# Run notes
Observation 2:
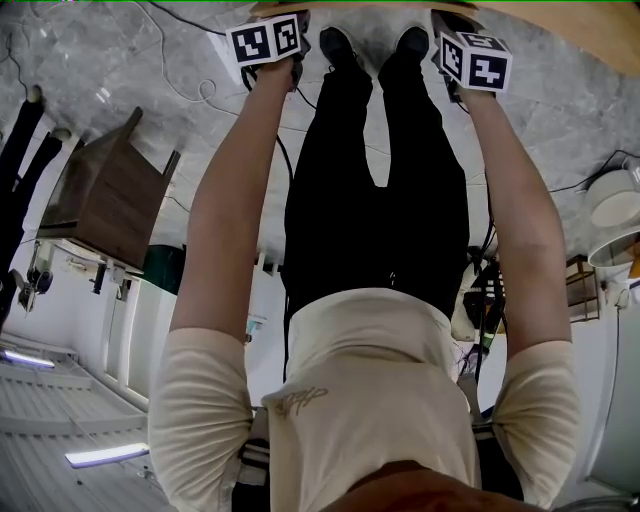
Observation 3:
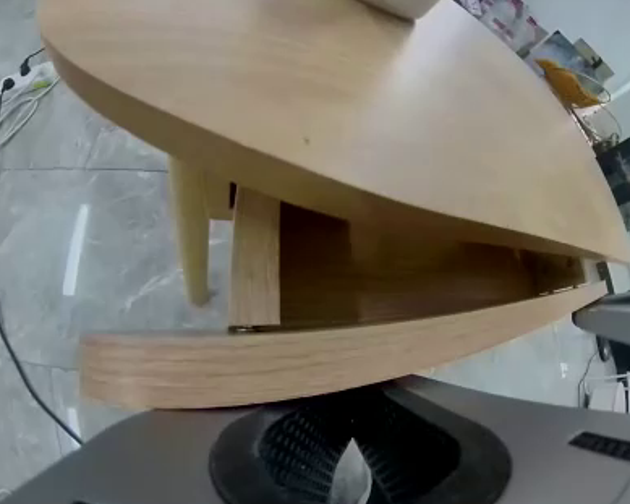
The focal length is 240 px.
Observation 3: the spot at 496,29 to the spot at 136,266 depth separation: 41.4 inches
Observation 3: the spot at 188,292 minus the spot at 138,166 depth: -3.8 inches
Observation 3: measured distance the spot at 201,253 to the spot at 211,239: 9.5 inches
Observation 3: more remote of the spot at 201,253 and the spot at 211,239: the spot at 211,239
